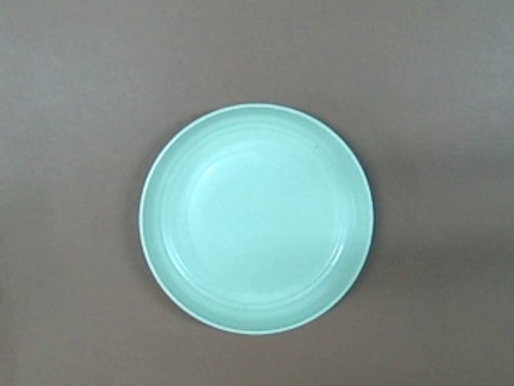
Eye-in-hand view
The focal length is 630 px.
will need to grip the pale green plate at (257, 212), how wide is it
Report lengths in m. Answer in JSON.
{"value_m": 0.198}
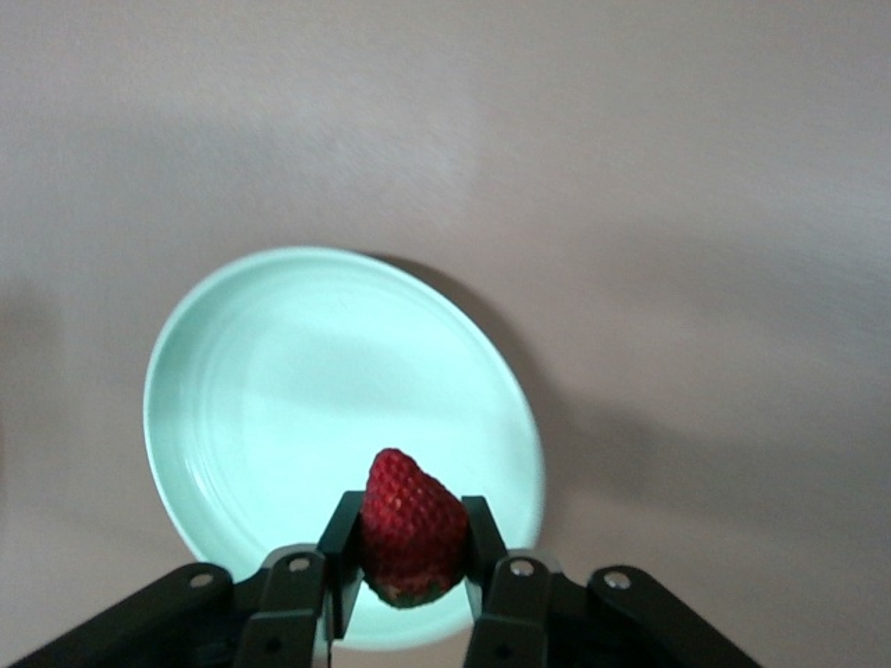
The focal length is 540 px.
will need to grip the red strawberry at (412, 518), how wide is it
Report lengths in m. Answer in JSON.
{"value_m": 0.027}
